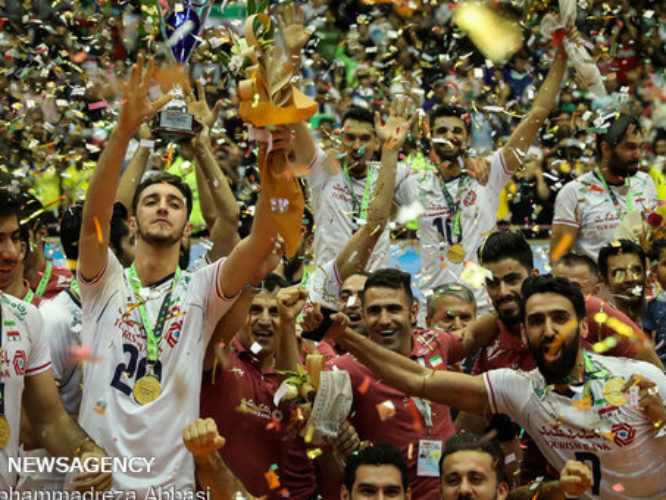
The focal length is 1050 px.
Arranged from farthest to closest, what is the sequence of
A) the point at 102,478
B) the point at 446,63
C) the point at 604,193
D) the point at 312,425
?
1. the point at 446,63
2. the point at 604,193
3. the point at 312,425
4. the point at 102,478

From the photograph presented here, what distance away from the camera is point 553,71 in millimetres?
6644

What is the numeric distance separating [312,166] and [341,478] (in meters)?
2.58

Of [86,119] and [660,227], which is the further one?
[86,119]

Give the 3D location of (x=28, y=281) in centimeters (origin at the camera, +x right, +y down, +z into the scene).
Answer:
(-167, 17, 578)

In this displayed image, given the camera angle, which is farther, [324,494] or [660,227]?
[660,227]

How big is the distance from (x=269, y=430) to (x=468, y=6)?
7.34m

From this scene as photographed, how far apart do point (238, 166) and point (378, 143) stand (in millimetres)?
2029

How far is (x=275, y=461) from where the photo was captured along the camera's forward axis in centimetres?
492

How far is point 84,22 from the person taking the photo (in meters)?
10.4

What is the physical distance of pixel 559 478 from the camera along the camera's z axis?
443 cm

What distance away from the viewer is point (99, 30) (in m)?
10.3

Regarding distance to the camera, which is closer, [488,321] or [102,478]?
[102,478]

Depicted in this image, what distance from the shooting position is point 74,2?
1079 centimetres

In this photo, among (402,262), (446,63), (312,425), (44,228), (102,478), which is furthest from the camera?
(446,63)

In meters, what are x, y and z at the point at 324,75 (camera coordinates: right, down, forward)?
(-0.09, -1.73, 10.40)

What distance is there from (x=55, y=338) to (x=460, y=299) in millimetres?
2479

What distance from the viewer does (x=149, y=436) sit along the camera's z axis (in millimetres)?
4075

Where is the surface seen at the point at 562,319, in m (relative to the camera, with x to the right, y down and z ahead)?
(0.99, 0.30, 4.54)

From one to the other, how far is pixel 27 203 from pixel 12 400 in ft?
6.94

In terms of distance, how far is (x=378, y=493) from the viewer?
13.9ft

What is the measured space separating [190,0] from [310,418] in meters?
3.11

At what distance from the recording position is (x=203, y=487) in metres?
4.60
